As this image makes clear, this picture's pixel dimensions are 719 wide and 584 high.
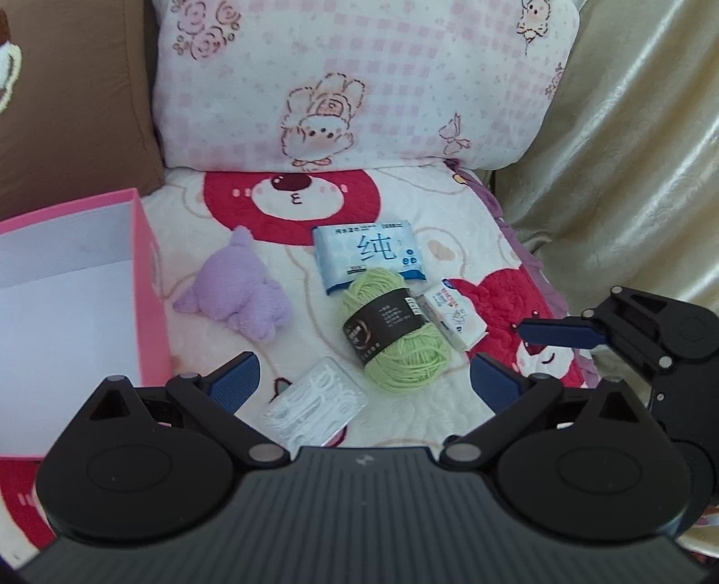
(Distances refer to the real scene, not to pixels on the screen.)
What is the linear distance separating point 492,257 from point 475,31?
310 mm

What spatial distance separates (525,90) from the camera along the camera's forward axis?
0.434 m

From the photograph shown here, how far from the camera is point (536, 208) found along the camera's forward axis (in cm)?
74.2

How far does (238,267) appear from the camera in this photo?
0.983 ft

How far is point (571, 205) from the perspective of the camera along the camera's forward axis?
26.33 inches

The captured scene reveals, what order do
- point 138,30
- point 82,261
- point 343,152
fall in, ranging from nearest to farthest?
point 138,30 < point 82,261 < point 343,152

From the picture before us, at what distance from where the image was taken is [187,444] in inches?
2.24

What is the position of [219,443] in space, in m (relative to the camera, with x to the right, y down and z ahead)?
(-0.031, 0.036, 0.062)

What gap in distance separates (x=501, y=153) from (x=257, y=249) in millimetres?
446

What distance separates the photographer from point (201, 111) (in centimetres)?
29.7

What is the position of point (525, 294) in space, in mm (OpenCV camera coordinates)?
(223, 24, 420)

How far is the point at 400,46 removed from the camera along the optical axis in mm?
324

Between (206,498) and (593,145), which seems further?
(593,145)

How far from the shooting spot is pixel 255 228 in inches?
14.31

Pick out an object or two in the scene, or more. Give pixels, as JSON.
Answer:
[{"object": "clear floss-pick case", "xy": [315, 411]}]

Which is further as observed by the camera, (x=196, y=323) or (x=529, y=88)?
(x=529, y=88)

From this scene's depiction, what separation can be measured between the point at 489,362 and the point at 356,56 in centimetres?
34.4

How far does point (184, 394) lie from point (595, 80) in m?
0.791
